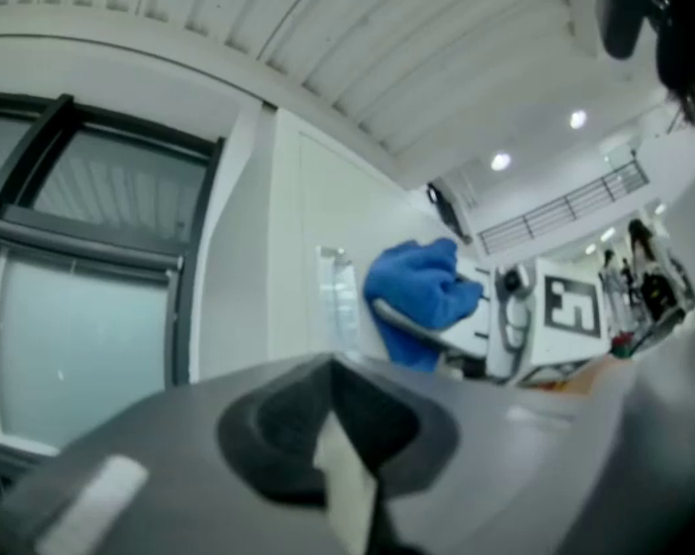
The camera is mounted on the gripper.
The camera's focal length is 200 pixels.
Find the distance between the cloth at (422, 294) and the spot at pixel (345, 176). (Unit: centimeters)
17.2
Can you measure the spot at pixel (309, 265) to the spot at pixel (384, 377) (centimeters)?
9.8
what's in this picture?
a tilted wide-angle view of a bright white room, with a bunched-up blue cloth next to a black and white square marker, a dark-framed window on the left and a grey gripper in the foreground.
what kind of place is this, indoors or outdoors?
indoors, in a bright white room
